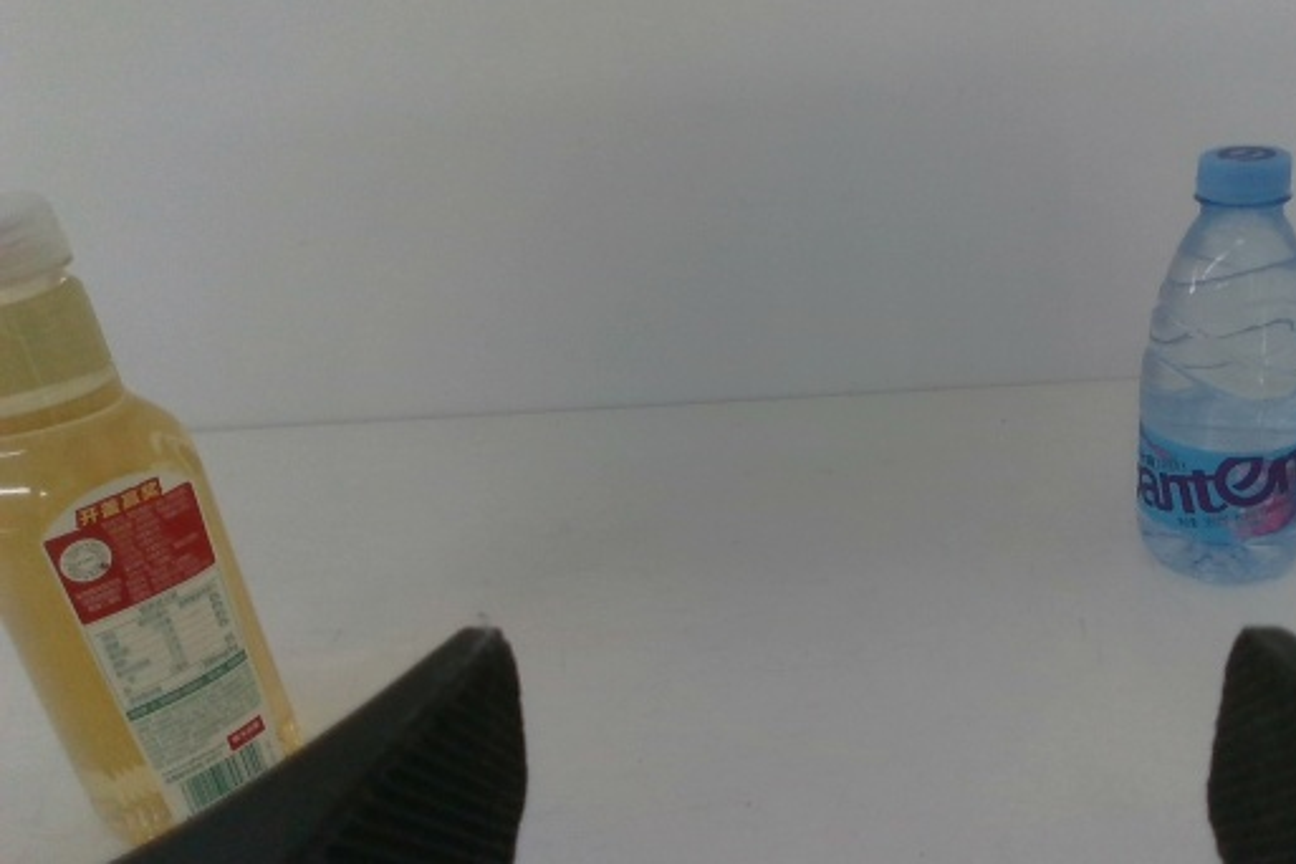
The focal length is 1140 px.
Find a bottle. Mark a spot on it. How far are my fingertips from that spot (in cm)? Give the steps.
Where the fingertips would meet: pixel (862, 723), depth: about 11.9 cm
Bottle: pixel (1231, 367), depth: about 41.8 cm
Ahead = object depth - fingertip depth = 41.8 - 11.9 = 29.9 cm
Right of the fingertips: about 15.3 cm
Down from the fingertips: about -4.9 cm
Distance = sqrt(ahead^2 + right^2 + down^2) = sqrt(29.9^2 + 15.3^2 + (-4.9)^2) = 33.9 cm
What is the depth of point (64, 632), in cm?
30.7
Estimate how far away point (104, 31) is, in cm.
57.4
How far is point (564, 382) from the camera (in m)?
0.648
